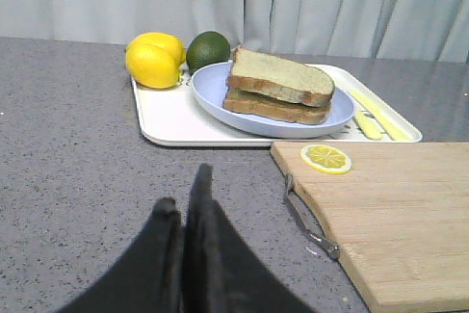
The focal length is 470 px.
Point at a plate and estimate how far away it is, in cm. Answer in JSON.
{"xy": [209, 88], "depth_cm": 67.5}
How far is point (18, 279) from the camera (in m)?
0.358
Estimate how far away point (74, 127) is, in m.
0.565
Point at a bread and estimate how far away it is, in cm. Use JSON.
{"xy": [242, 102], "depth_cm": 61.8}
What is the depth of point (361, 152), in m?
0.561
